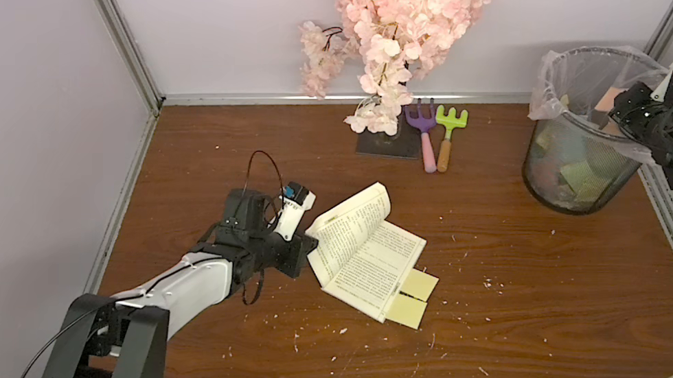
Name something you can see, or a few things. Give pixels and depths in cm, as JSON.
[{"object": "purple fork pink handle", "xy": [421, 122], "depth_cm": 118.4}, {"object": "green rake wooden handle", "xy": [450, 120], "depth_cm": 119.6}]
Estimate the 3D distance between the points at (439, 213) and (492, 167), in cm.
18.0
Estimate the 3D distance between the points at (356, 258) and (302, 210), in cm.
17.9
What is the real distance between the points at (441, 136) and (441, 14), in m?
0.491
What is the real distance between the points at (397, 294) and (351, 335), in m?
0.109
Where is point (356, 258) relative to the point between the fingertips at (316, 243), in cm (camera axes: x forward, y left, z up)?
3.5, -7.2, -3.6
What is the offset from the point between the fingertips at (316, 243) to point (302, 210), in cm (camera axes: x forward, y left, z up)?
-7.8, 1.7, 7.0
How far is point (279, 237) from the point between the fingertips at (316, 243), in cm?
11.6
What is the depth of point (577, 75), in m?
0.980
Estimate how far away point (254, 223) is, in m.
0.755
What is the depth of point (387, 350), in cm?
85.5
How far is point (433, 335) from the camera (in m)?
0.868
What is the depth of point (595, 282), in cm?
92.0
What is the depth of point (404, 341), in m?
0.862
